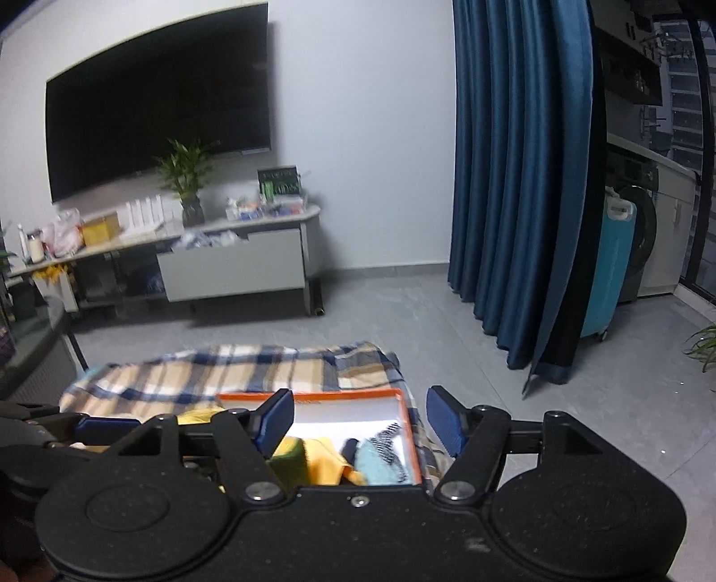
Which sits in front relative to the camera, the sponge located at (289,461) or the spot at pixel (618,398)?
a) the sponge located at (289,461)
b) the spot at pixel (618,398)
a) the sponge located at (289,461)
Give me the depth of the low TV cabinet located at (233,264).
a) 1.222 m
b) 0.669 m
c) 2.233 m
a) 1.222 m
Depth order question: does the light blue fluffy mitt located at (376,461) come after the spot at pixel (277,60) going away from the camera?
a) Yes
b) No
b) No
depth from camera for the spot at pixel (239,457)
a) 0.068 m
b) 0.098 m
a) 0.068 m
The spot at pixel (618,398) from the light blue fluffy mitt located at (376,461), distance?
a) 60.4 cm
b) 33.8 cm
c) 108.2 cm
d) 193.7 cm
c) 108.2 cm
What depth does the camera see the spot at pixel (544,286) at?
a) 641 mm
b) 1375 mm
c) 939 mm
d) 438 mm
c) 939 mm
